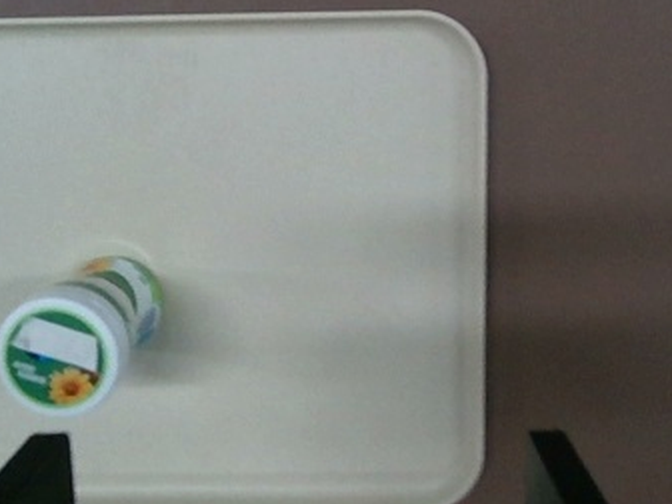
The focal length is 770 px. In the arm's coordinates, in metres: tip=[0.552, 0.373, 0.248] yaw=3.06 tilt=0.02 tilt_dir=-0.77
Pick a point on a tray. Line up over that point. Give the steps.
Tray: pixel (303, 153)
Spot straight below the gripper: (343, 219)
Offset right in the picture ≈ -0.020 m
Offset up in the picture ≈ 0.035 m
Picture right, in the arm's axes = (cos(yaw), sin(yaw)) = (cos(3.06), sin(3.06)) = (-0.997, 0.082)
Picture up, in the arm's axes = (-sin(yaw), cos(yaw)) = (-0.082, -0.997)
Move = offset right × picture right + offset up × picture up = -0.020 × (-0.997, 0.082) + 0.035 × (-0.082, -0.997) = (0.017, -0.037) m
Target = tip + move = (0.552, 0.373) + (0.017, -0.037) = (0.569, 0.336) m
Length of the move = √(0.017² + (-0.037)²) = 0.041 m
Lined up already (within 0.02 m)? 0.041 ≥ 0.02, so no
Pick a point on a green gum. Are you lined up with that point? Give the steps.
Green gum: pixel (63, 351)
Spot straight below the gripper: (343, 219)
Offset right in the picture ≈ -0.118 m
Offset up in the picture ≈ -0.041 m
Picture right, in the arm's axes = (cos(yaw), sin(yaw)) = (cos(3.06), sin(3.06)) = (-0.997, 0.082)
Picture up, in the arm's axes = (-sin(yaw), cos(yaw)) = (-0.082, -0.997)
Move = offset right × picture right + offset up × picture up = -0.118 × (-0.997, 0.082) + (-0.041) × (-0.082, -0.997) = (0.121, 0.031) m
Target = tip + move = (0.552, 0.373) + (0.121, 0.031) = (0.673, 0.404) m
Length of the move = √(0.121² + 0.031²) = 0.125 m
Lined up (within 0.02 m)? 0.125 ≥ 0.02, so no
